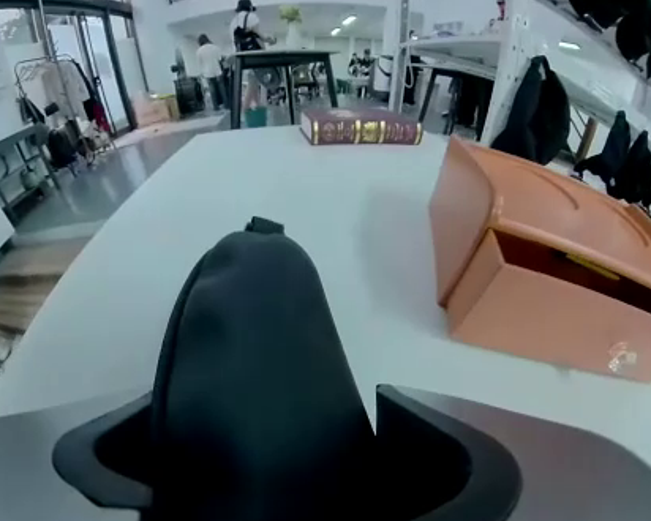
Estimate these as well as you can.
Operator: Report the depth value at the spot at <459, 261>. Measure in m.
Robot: roughly 0.146 m
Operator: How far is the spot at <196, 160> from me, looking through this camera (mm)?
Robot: roughly 365 mm
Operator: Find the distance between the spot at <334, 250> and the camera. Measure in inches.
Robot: roughly 8.0 in
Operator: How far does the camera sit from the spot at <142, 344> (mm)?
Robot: roughly 122 mm
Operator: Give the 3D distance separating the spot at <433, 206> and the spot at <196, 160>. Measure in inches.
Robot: roughly 14.9 in
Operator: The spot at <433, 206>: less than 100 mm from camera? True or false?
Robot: false
